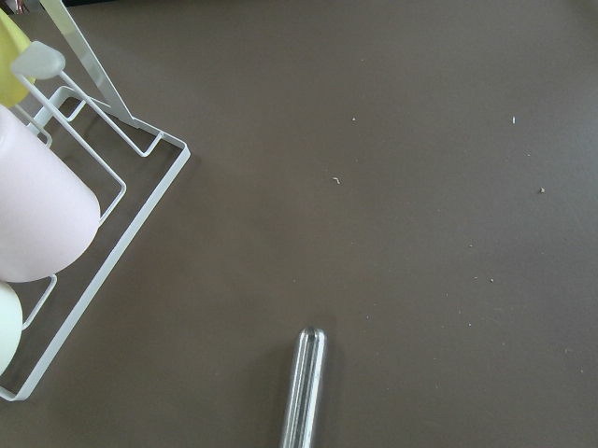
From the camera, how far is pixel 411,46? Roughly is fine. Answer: 42 centimeters
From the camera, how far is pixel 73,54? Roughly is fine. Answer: 41 centimeters
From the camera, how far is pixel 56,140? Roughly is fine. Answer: 38 centimeters
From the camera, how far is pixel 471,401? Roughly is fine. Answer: 32 centimeters
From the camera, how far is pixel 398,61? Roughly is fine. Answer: 42 centimeters
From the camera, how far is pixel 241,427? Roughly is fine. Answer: 31 centimeters
